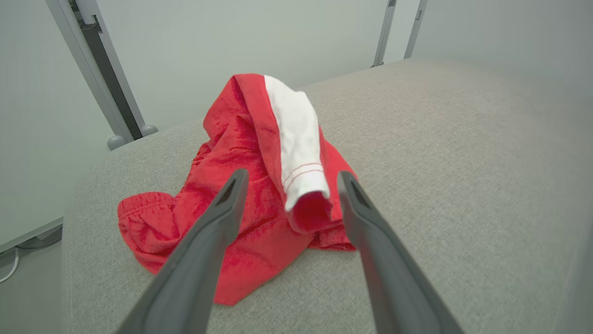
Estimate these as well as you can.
Range to the spot at pixel (135, 39) in centimetres? Answer in JSON.
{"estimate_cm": 48.2}
Say the depth of the spot at pixel (253, 141). In centimetres, please. Answer in JSON.
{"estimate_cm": 19.7}
How much farther from the camera is the spot at pixel (128, 112) than the spot at pixel (249, 158) in centimetres? Answer in JSON.
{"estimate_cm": 36.3}
What's the z-distance of the spot at pixel (390, 105) from the camera in centimetres? Answer in JSON.
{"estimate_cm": 39.2}
Say whether the spot at pixel (296, 256) sits closer to the lens than the spot at pixel (454, 172) does. Answer in JSON.
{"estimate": true}
Can you estimate how far the spot at pixel (128, 112) is from the spot at pixel (249, 158) in centimetres? Answer in JSON.
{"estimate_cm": 54.0}
